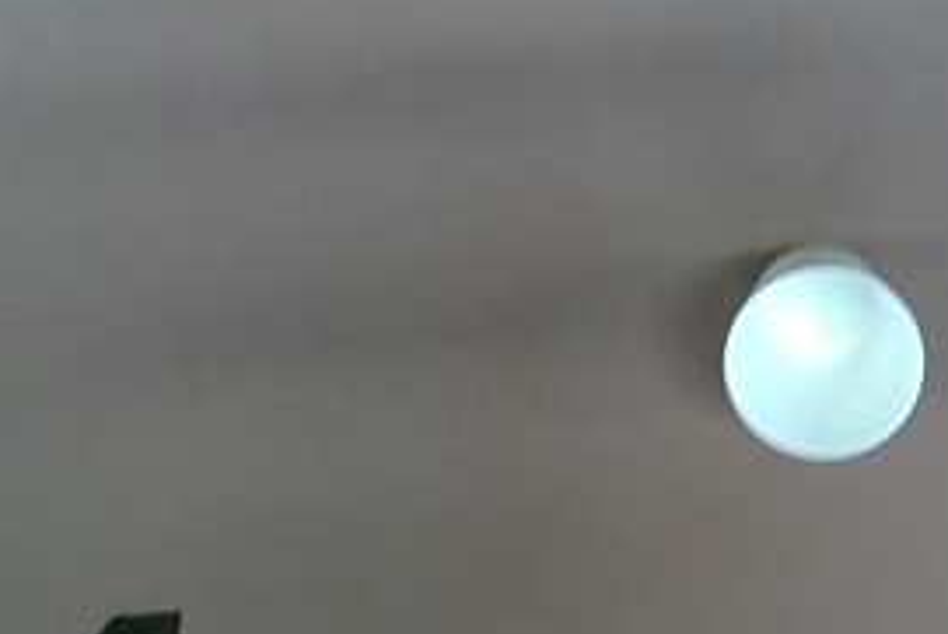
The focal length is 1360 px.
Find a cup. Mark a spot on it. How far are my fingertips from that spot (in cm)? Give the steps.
Where the fingertips would meet: pixel (583, 628), depth ≈ 16.4 cm
Cup: pixel (823, 341), depth ≈ 55.4 cm
Forward = object depth − fingertip depth = 55.4 − 16.4 = 39.0 cm
Right of the fingertips ≈ 7.3 cm
Down from the fingertips ≈ 2.4 cm
Distance = √(forward² + right² + down²) = √(39.0² + 7.3² + 2.4²) = 39.7 cm
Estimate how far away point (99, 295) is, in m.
0.626
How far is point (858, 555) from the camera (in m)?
0.616
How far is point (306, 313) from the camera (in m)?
0.620
